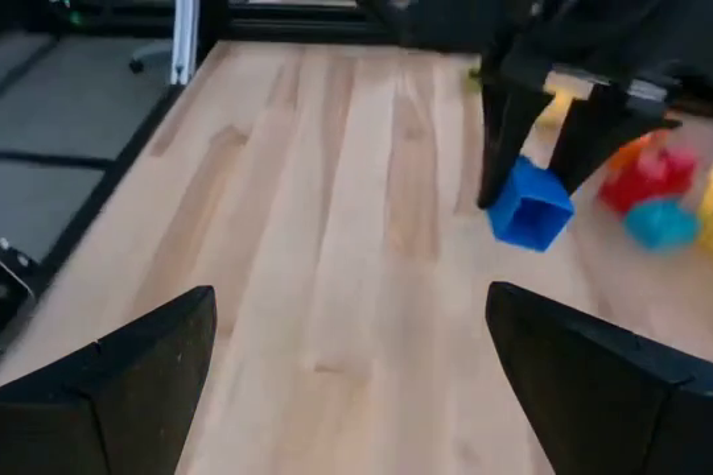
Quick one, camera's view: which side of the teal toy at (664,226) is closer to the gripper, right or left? left
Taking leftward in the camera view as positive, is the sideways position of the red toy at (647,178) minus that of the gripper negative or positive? negative
